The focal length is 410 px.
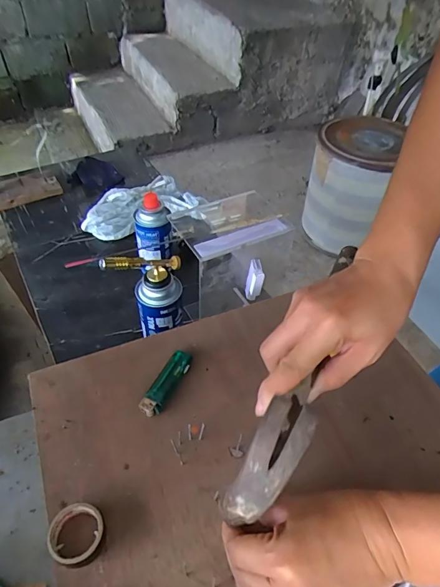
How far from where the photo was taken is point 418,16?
1884 mm

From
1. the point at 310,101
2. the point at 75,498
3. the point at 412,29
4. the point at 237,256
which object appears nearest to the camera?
the point at 75,498

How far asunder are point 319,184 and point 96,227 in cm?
103.9

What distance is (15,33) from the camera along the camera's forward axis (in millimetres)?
2281

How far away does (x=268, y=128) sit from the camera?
8.203ft

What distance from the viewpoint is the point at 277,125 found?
8.214 ft

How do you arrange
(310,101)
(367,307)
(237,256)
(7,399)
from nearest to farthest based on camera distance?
(367,307) < (237,256) < (7,399) < (310,101)

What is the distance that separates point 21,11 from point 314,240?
6.546 ft

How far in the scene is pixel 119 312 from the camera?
0.75m

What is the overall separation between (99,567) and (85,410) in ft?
0.47

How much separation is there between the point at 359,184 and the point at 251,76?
3.742 ft

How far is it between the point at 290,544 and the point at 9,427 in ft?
1.02

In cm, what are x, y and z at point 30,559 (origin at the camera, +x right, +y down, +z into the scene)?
(-16.4, 23.0, 35.0)

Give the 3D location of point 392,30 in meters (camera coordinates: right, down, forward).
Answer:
(0.851, -1.295, 1.995)

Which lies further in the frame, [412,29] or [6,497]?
[412,29]

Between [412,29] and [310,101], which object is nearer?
[412,29]

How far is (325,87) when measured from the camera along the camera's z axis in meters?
2.43

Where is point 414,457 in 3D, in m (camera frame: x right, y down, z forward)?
(0.195, 0.165, 0.407)

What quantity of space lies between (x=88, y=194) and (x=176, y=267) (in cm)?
56.1

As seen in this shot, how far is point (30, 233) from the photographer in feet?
2.92

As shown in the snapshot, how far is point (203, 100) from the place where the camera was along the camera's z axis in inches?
87.39

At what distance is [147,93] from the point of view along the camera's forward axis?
8.332 feet

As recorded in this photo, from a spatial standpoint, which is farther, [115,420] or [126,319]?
[126,319]
